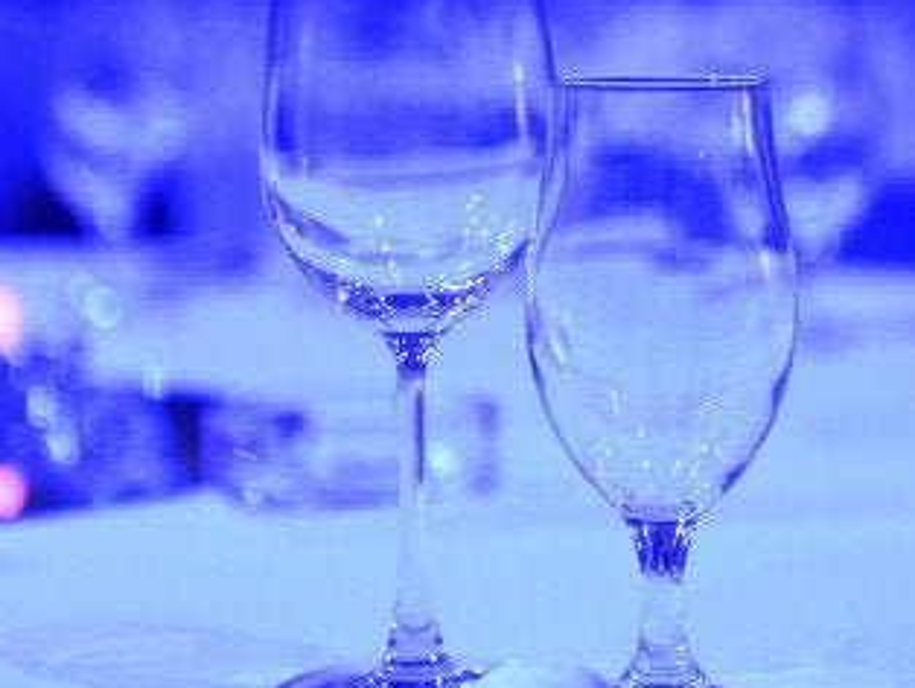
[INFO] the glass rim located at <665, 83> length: 5.2 cm
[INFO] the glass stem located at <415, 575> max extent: 9.2 cm
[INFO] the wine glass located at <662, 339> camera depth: 90.9 cm
